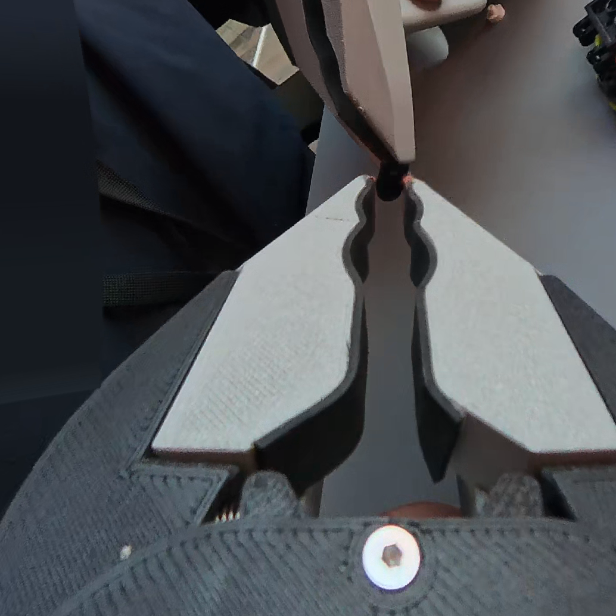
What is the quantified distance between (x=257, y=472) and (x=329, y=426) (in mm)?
11

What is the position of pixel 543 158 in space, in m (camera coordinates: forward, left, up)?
(0.157, -0.085, 0.054)

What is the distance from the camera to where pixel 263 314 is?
0.089 metres

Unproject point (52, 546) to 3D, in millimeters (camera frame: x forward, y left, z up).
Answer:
(65, 28, -26)

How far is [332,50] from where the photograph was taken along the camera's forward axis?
14.8 cm

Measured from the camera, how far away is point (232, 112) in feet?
0.925

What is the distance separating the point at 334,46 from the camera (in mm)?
132

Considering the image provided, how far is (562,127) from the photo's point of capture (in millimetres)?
154

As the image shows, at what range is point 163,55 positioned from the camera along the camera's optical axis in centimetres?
26.2

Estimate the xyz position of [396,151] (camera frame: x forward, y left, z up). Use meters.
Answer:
(0.130, -0.025, 0.045)

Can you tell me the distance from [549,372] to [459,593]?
0.036 m

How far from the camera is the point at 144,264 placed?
0.257 m

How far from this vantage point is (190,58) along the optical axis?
27.4cm

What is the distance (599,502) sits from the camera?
5.8 cm
